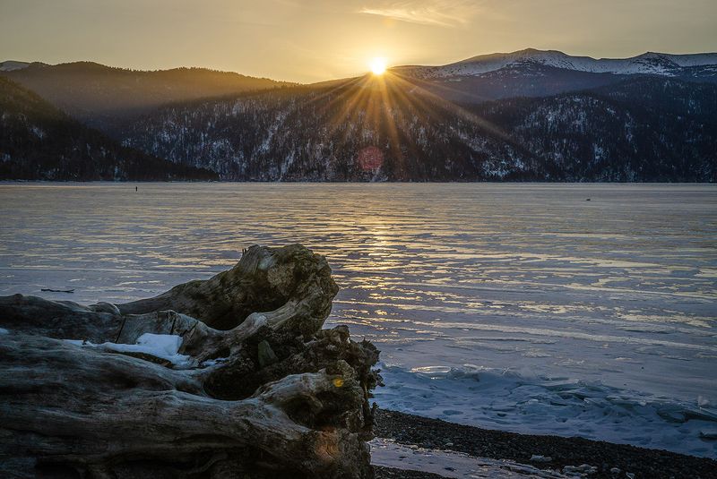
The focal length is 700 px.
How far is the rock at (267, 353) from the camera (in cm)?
607.0
